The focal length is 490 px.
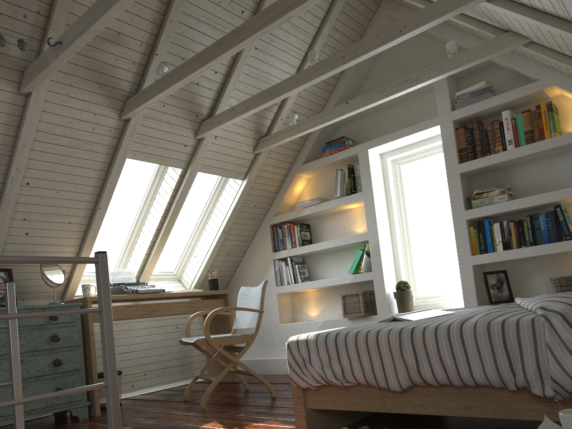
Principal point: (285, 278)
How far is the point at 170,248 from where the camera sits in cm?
451

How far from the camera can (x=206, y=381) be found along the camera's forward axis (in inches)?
179

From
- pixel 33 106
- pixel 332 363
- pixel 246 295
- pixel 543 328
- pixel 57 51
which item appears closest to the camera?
pixel 543 328

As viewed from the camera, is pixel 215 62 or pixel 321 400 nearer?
pixel 321 400

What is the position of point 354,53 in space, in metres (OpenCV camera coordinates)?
(0.37, -1.22, 2.67)

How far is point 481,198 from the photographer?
3.38m

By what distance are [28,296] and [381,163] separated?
292 cm

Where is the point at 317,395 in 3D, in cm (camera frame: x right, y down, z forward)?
(13, 49, 203)

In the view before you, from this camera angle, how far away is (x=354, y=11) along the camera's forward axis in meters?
3.72

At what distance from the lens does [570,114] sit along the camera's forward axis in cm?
318

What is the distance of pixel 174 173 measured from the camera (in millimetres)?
3733

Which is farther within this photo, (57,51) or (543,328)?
(57,51)

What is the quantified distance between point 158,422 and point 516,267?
257 cm

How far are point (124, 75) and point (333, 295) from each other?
245cm

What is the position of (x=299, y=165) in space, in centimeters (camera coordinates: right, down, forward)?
(12, -101, 438)

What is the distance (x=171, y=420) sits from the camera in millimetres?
2846

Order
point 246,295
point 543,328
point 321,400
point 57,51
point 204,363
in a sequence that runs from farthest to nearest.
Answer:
point 204,363 > point 246,295 > point 57,51 > point 321,400 > point 543,328

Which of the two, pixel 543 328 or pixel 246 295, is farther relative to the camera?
pixel 246 295

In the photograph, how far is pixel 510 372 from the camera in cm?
148

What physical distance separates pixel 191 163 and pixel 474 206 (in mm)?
2053

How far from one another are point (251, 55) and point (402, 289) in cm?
204

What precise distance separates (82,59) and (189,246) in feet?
6.76

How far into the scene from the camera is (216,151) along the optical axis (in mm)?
3766
